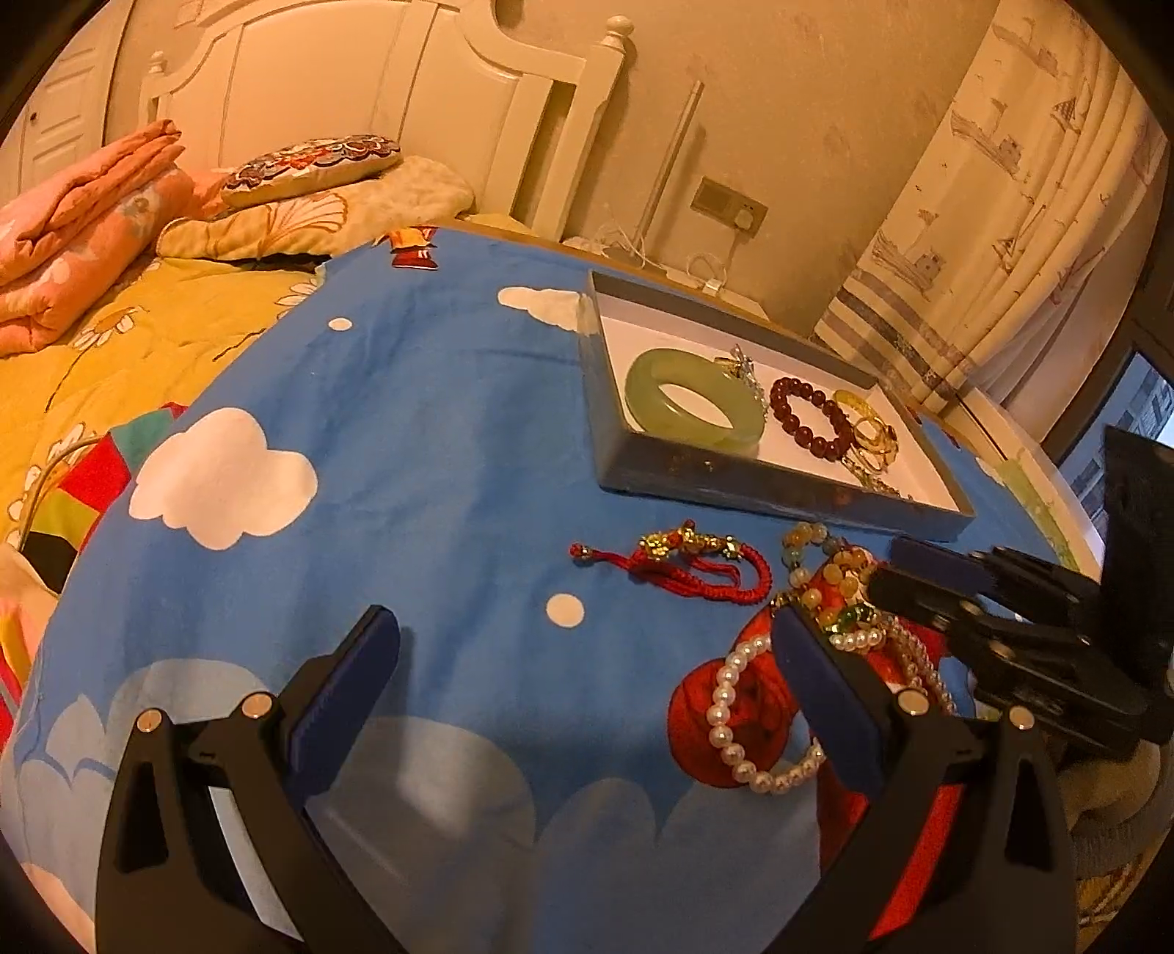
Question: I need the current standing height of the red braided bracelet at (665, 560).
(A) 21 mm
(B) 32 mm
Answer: A

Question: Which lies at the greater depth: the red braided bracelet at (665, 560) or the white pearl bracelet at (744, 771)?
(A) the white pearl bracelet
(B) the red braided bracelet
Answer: B

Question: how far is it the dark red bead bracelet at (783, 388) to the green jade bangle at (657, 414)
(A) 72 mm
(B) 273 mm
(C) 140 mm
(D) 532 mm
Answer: C

